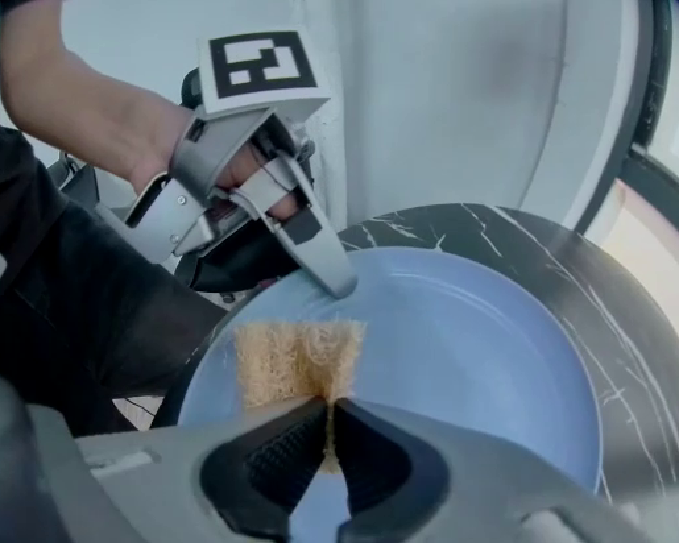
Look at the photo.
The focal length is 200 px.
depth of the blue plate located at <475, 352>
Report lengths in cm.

11.9cm

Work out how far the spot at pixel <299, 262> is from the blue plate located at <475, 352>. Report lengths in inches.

5.4in

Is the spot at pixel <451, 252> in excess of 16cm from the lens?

yes

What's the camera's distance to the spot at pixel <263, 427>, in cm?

6.0cm

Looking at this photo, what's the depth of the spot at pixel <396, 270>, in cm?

15.6cm

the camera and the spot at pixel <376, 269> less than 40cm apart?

yes

